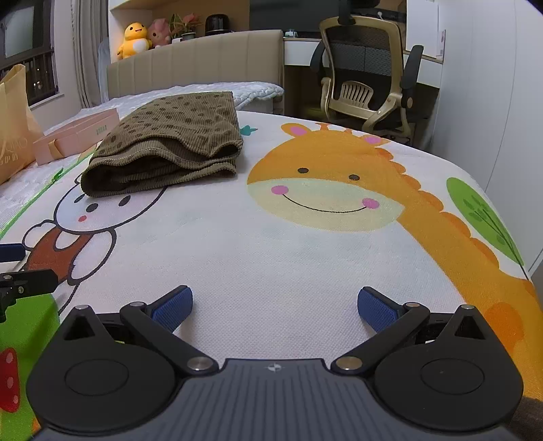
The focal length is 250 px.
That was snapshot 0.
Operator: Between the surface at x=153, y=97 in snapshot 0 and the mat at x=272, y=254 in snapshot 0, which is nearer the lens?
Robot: mat at x=272, y=254 in snapshot 0
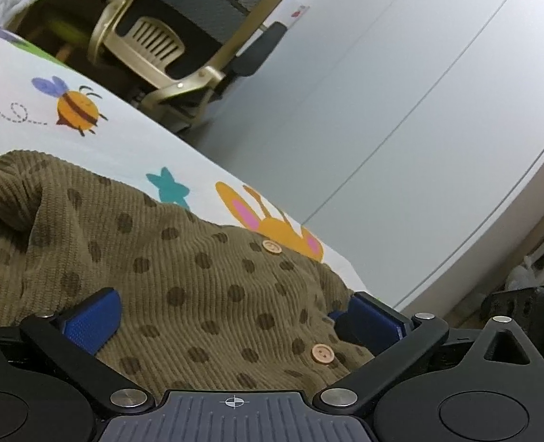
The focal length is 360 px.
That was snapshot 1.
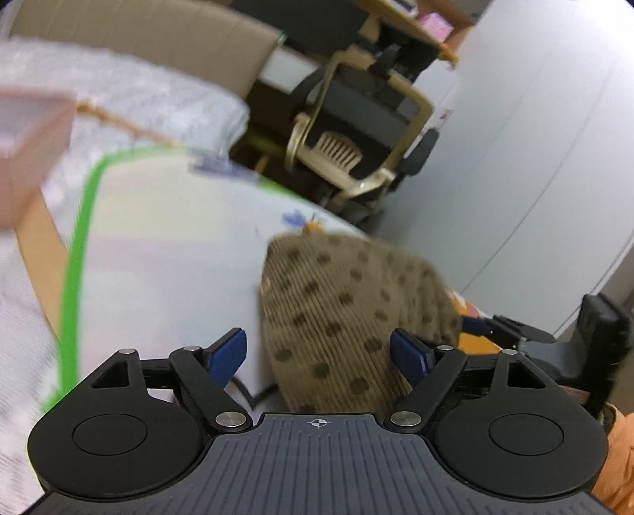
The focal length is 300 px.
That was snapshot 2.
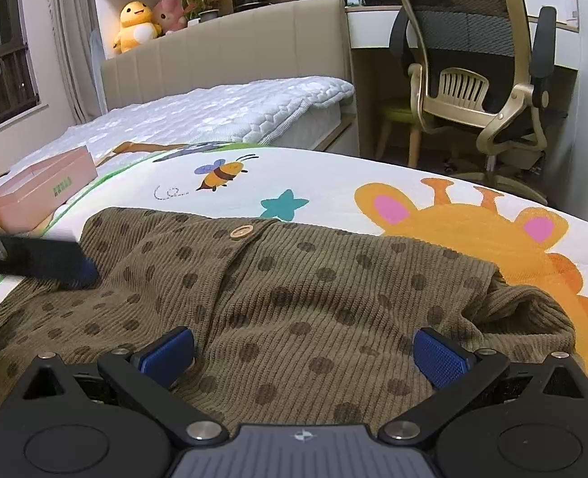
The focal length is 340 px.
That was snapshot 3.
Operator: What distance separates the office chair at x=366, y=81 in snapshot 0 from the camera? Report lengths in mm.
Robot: 1045
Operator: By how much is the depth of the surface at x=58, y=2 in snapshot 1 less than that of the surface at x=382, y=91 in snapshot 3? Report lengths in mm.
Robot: 387
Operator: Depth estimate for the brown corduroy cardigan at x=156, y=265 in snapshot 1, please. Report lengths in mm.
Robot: 154
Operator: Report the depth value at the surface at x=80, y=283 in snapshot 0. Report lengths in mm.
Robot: 143
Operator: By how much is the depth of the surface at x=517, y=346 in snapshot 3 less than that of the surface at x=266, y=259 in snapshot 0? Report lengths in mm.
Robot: 46
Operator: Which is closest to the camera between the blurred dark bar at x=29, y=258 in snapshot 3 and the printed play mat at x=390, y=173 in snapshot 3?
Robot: blurred dark bar
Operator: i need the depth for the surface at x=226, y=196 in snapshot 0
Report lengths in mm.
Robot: 232
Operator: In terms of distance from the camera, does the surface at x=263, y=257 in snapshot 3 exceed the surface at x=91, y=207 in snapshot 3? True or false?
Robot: false
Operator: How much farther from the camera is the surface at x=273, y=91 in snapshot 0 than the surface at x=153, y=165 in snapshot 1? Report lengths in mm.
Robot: 822
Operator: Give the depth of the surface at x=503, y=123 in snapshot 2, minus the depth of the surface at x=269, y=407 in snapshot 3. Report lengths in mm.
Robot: 895
